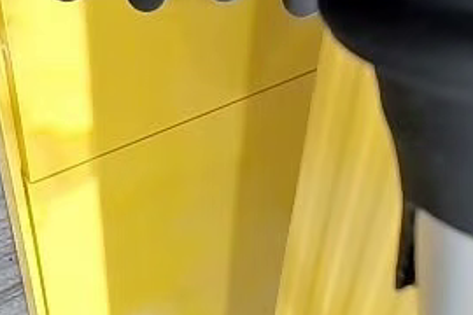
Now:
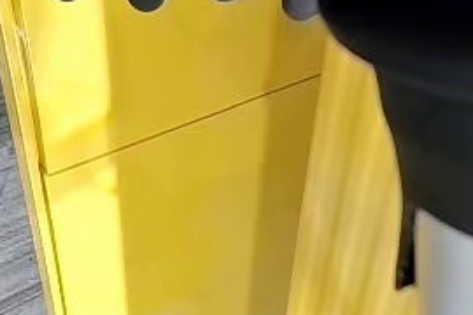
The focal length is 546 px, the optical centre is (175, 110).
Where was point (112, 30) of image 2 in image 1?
[94, 34]
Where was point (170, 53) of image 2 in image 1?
[150, 61]
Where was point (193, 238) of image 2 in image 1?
[172, 238]
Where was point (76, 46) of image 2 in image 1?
[58, 57]
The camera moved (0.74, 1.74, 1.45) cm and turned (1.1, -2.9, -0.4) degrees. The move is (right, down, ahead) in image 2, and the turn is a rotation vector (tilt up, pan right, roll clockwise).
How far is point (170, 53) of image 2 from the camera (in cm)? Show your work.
Match in image 1: (150, 61)
Lens distortion: small
With the camera's turn undone = (150, 61) rotated by (-1.1, 2.9, 0.4) degrees = (178, 72)
Parallax in y = 72 - 53 = 19 px
Pixels from centre = 72 - 110 = -38 px
Depth = (focal length * move down - pixels from centre * move ahead) / parallax = (546 * 1.74 - (-38) * 1.45) / 19 = (950.04 - (-55.1)) / 19 = 1005.14 / 19 = 52.9 cm
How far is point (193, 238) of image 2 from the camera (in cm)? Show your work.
Match in image 1: (172, 238)
Lens distortion: small
With the camera's turn undone = (172, 238) rotated by (-1.1, 2.9, 0.4) degrees = (199, 249)
Parallax in y = 249 - 238 = 11 px
Pixels from centre = 249 - 110 = 139 px
Depth = (focal length * move down - pixels from centre * move ahead) / parallax = (546 * 1.74 - 139 * 1.45) / 11 = (950.04 - 201.55) / 11 = 748.49 / 11 = 68.0 cm
